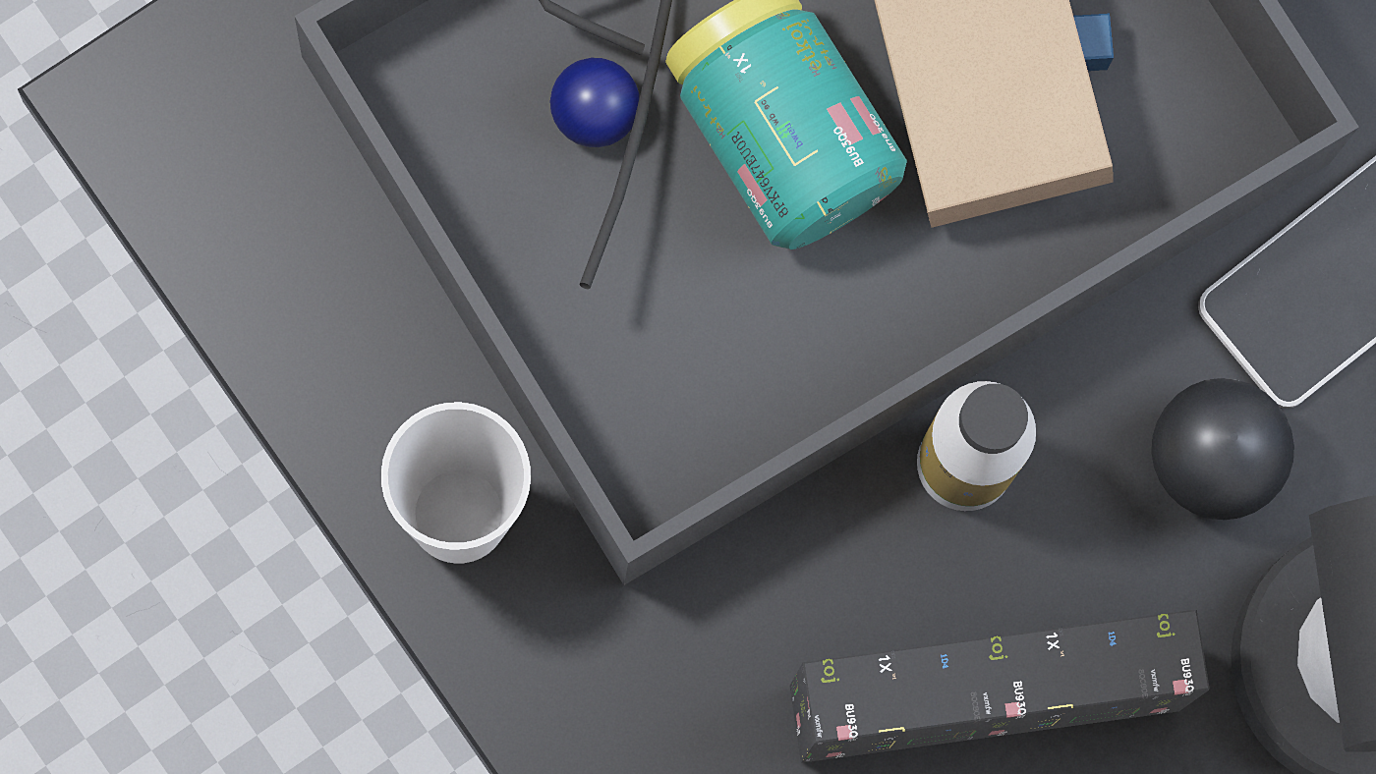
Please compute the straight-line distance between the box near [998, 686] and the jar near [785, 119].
28 cm

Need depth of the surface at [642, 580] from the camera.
207 cm

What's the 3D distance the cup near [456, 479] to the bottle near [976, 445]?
26 cm

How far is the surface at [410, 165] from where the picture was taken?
210 cm

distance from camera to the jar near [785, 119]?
204 cm

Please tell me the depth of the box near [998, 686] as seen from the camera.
198 cm

